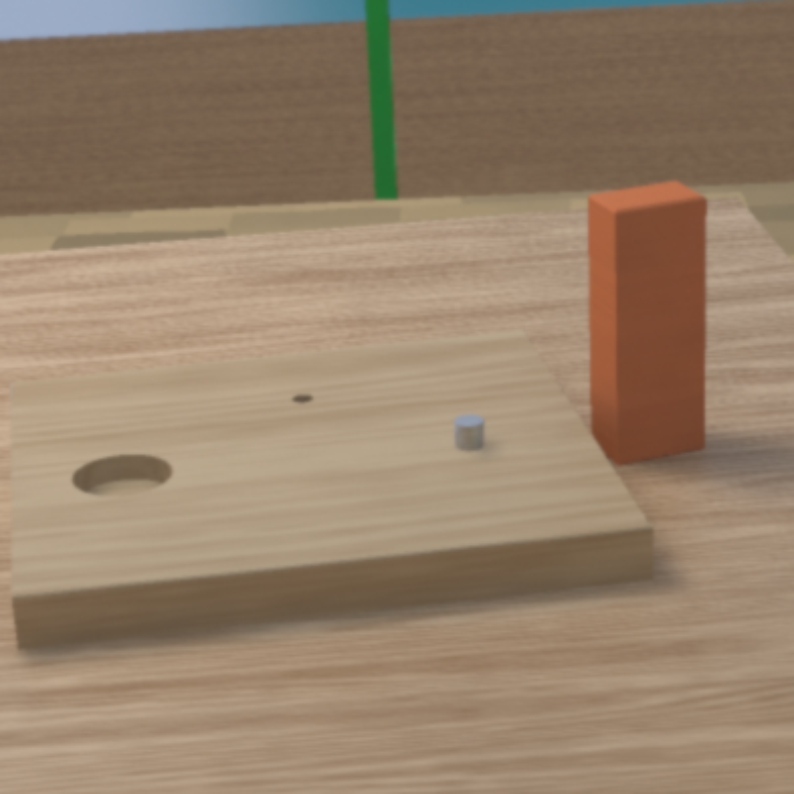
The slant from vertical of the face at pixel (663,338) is 0 degrees.
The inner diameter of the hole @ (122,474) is 1 inch.
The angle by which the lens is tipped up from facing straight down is 68 degrees.
